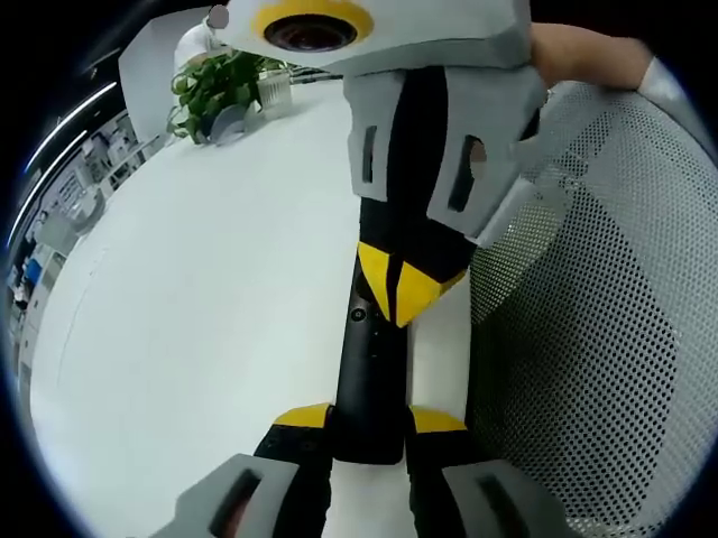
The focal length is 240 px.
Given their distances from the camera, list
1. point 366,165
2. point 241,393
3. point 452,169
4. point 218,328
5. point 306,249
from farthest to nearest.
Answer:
point 306,249 > point 218,328 > point 241,393 > point 366,165 > point 452,169

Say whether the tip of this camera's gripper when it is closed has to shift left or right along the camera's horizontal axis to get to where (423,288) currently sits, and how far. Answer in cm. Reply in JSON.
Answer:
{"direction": "right", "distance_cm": 2.6}

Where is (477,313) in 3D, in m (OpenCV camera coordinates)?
(0.078, 0.020, 0.162)

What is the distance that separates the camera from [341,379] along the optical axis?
0.434ft

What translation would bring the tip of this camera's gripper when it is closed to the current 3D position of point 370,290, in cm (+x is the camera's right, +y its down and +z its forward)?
(0.2, -4.8, 2.8)

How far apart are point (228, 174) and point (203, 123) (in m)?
0.303

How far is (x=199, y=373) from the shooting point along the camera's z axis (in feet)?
0.435

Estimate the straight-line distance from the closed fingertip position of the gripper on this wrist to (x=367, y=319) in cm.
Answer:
3.8

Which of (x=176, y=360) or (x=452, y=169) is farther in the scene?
(x=176, y=360)

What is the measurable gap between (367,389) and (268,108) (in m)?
0.662

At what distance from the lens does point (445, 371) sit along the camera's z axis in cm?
13.7

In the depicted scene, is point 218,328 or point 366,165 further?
point 218,328

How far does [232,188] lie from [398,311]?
0.283 m

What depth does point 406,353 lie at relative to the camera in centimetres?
14.2

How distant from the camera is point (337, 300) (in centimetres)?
16.7

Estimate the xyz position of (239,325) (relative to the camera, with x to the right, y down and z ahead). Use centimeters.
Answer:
(-9.8, 2.9, 15.6)

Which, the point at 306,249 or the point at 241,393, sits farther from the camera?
the point at 306,249

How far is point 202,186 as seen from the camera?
0.278 metres

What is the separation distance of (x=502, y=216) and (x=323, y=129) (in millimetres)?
425

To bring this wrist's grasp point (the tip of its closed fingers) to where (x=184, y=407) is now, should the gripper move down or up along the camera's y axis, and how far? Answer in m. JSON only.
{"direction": "down", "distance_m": 0.039}

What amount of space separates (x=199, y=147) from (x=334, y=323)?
63.1cm

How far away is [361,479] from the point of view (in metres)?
0.102

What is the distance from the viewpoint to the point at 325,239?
0.660 ft

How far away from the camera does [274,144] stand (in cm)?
34.2

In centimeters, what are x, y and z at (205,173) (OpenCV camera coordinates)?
(-29.1, -20.0, 30.5)

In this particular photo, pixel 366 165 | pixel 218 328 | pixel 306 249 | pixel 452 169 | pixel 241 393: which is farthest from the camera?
pixel 306 249

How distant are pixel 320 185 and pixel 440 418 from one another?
25.3 cm
